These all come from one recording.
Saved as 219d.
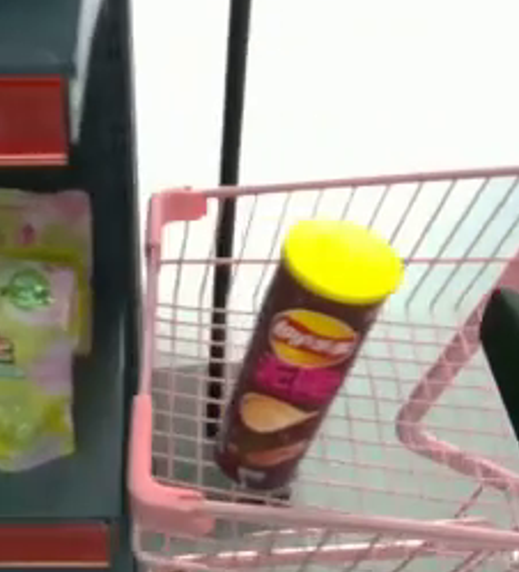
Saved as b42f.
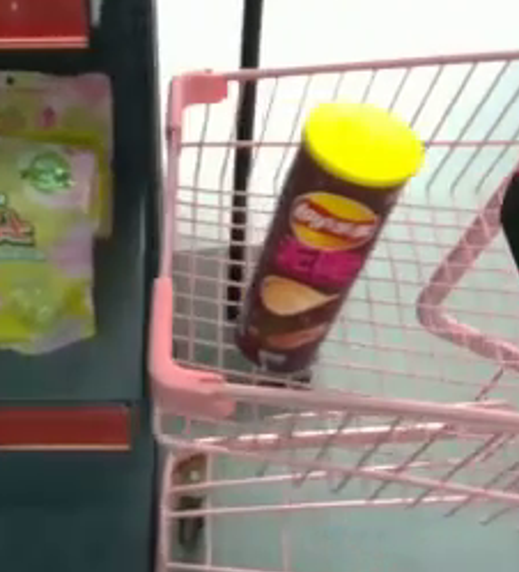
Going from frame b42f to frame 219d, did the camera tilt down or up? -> Up.
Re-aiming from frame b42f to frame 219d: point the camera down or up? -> Up.
